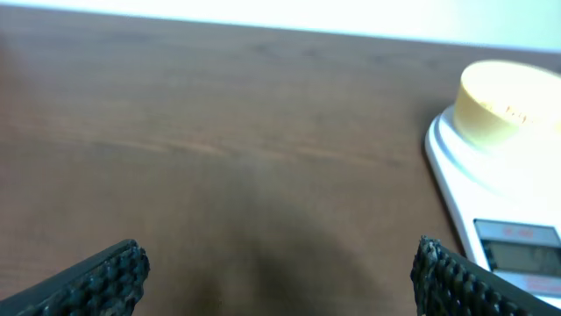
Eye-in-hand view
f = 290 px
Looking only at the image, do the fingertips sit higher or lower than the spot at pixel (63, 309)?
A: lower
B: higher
B
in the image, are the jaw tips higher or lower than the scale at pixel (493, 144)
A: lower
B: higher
A
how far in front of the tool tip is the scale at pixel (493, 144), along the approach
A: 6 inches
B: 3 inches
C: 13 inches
A
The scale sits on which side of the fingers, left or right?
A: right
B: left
A
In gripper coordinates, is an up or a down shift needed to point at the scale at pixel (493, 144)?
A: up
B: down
B
